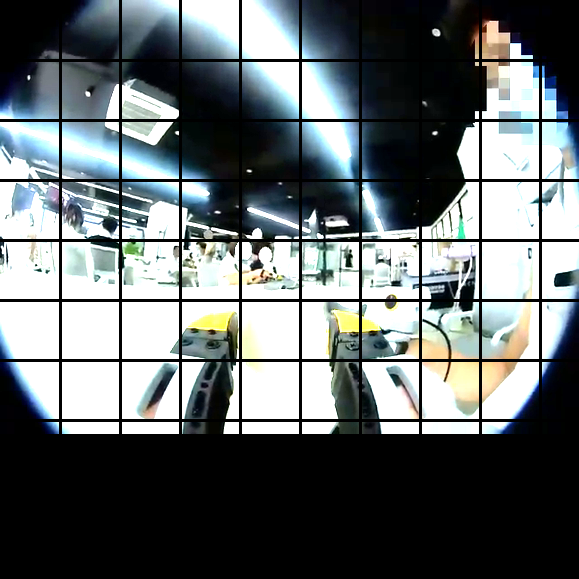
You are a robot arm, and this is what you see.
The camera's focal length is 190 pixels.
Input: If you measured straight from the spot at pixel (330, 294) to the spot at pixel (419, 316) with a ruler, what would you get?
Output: approx. 3.8 feet
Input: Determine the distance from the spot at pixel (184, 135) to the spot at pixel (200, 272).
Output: approx. 6.9 feet
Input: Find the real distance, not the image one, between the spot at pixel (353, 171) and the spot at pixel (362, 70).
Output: approx. 6.8 feet
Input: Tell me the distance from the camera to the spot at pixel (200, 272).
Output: approx. 5.6 feet
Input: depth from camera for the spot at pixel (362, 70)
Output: approx. 4.3 feet
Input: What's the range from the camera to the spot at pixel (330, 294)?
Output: approx. 4.2 feet
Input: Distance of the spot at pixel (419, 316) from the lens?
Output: approx. 0.6 feet
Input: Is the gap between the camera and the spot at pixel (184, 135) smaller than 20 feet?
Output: yes
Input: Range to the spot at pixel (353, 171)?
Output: approx. 10.7 feet
